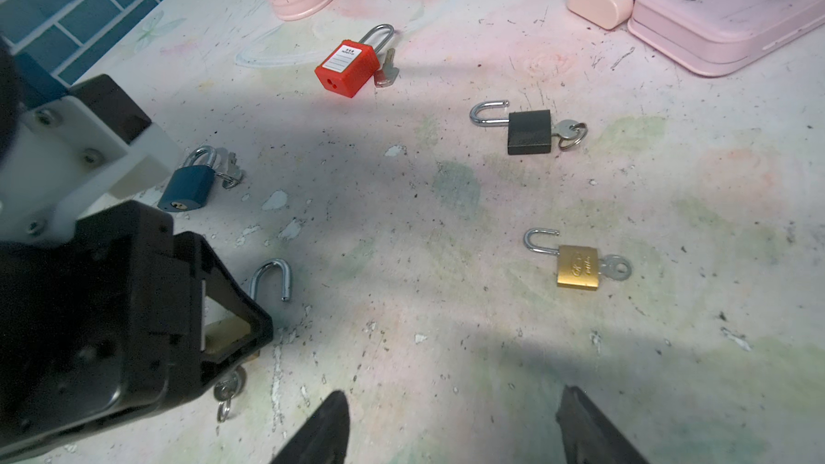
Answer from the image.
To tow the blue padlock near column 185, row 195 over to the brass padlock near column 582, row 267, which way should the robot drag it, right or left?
Right

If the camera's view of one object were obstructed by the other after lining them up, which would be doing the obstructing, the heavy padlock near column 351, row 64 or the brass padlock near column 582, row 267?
The brass padlock

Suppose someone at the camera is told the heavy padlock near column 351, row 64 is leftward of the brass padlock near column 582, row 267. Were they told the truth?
Yes

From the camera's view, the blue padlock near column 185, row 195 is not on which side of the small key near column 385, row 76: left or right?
Right

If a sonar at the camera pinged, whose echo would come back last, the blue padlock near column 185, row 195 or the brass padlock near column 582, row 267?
The blue padlock

